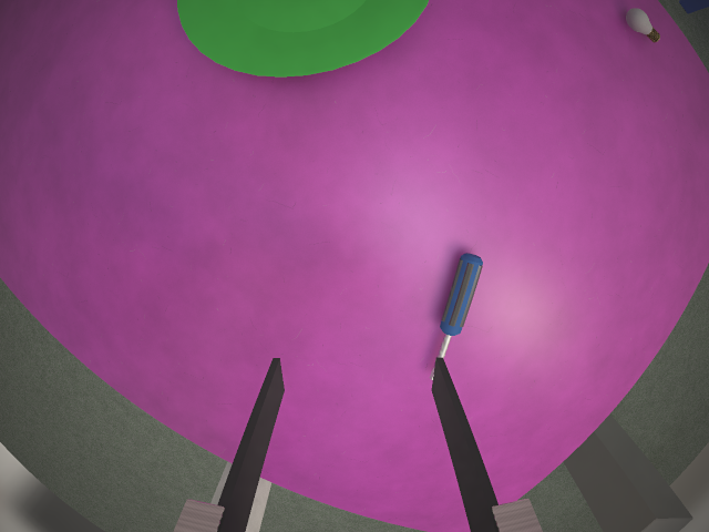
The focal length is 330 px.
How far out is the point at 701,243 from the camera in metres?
0.239

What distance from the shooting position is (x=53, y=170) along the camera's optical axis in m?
0.229

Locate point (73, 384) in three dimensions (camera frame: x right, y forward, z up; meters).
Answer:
(-1.648, 1.321, -0.692)

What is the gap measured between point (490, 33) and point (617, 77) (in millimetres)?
140

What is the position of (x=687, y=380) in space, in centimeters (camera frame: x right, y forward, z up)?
(227.9, 128.8, -78.5)

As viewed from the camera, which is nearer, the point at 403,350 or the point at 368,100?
the point at 368,100

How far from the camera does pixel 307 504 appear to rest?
4.880 feet

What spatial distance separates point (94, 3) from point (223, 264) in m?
0.324

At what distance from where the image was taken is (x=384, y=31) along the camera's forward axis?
0.187 metres

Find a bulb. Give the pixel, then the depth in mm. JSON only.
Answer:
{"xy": [636, 29], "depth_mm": 171}

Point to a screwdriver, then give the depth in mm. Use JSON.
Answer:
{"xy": [459, 299], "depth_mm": 240}

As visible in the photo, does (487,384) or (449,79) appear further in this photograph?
(487,384)

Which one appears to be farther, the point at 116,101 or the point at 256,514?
the point at 256,514

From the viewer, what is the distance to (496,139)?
0.734 feet

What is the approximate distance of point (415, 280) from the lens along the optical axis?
0.840 feet

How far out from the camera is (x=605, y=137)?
217 mm

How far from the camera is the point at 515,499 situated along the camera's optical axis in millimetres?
346

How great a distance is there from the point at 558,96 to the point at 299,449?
42.3 centimetres

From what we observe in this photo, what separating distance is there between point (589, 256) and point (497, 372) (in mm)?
141
